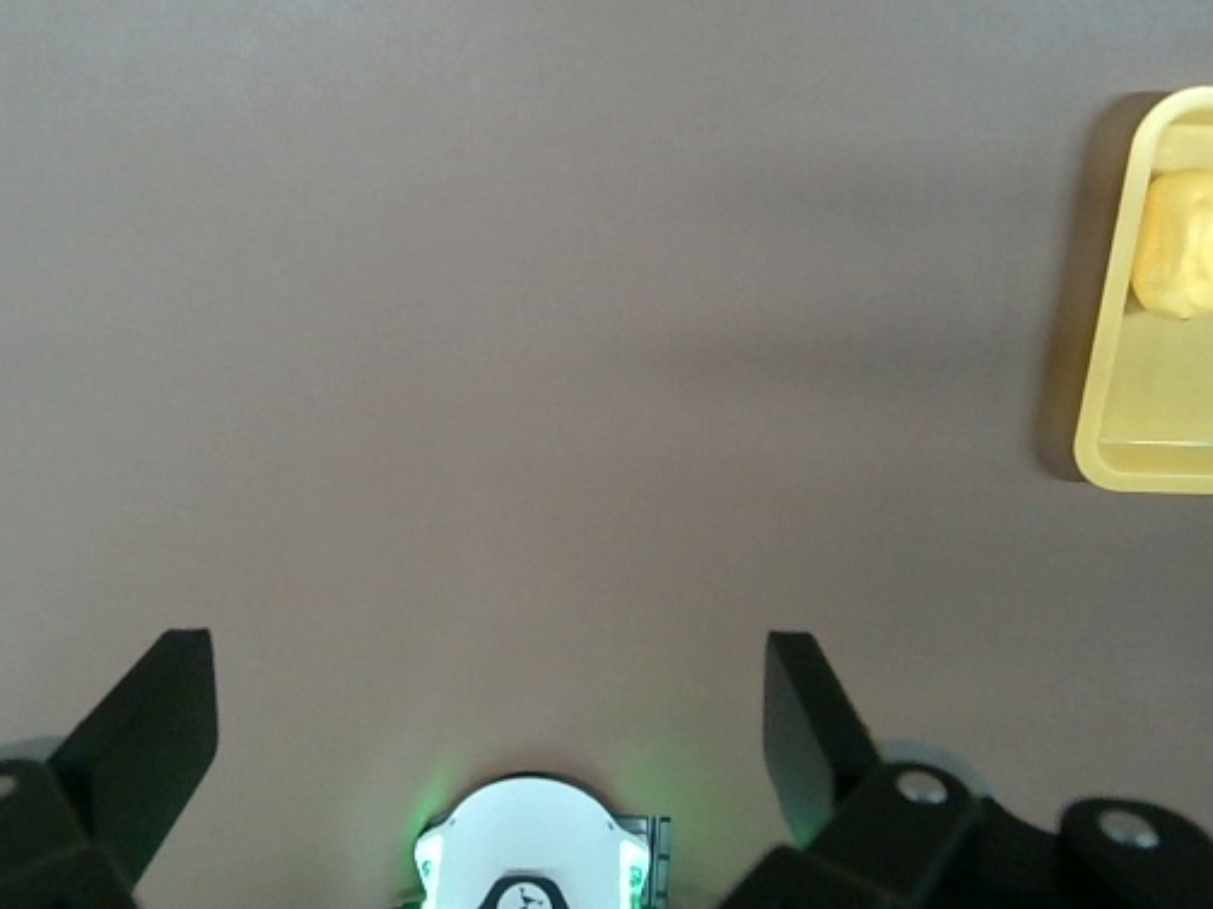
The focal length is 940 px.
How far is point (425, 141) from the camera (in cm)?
58.8
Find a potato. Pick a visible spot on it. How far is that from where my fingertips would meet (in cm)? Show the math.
Where the fingertips would meet: pixel (491, 693), depth ≈ 16.4 cm
Potato: pixel (1199, 210), depth ≈ 54.5 cm
Forward = object depth − fingertip depth = 54.5 − 16.4 = 38.1 cm
Right of the fingertips ≈ 39.2 cm
Down from the fingertips ≈ -13.9 cm
Total distance = √(forward² + right² + down²) = √(38.1² + 39.2² + (-13.9)²) = 56.4 cm
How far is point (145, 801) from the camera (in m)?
0.127
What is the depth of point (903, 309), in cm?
60.0
